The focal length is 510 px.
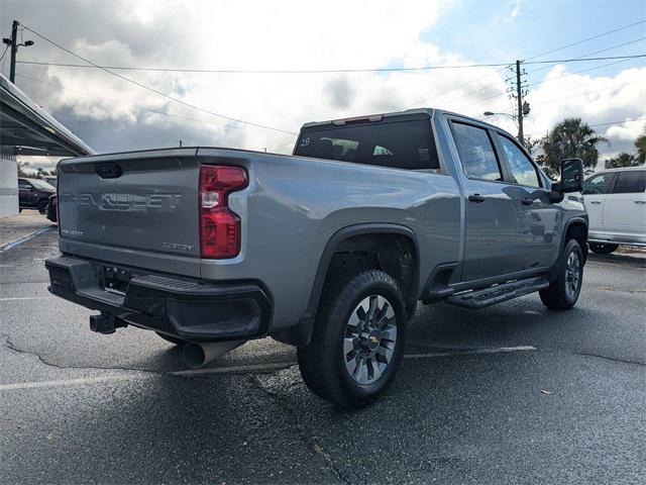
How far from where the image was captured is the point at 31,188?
26.0m

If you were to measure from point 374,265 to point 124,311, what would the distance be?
171cm

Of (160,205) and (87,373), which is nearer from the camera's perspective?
(160,205)

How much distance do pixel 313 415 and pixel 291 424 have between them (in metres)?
0.19

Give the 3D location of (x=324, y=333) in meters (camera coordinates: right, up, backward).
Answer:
(0.01, -0.54, -3.01)

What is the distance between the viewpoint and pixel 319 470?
2.58m

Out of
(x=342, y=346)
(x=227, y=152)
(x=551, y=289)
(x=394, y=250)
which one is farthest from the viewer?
(x=551, y=289)

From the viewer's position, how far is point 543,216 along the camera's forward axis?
5348 mm

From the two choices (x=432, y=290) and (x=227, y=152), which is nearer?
(x=227, y=152)

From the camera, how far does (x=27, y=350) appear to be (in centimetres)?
438

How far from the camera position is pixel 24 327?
5.09m

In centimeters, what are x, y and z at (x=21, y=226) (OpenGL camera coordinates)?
(-1023, 53, -1738)

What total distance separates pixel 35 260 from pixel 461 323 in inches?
335

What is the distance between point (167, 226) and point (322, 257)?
872mm

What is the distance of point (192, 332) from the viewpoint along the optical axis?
2516 mm

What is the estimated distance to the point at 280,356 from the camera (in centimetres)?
436

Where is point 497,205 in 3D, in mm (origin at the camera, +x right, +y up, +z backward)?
(1533, 324, -4508)

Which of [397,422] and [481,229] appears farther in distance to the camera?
[481,229]

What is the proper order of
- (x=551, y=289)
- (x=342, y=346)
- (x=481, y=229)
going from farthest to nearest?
1. (x=551, y=289)
2. (x=481, y=229)
3. (x=342, y=346)

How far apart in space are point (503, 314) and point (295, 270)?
4041mm

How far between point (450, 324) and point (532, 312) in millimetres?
1262

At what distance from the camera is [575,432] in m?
3.02

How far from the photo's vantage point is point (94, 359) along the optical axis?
13.7 feet
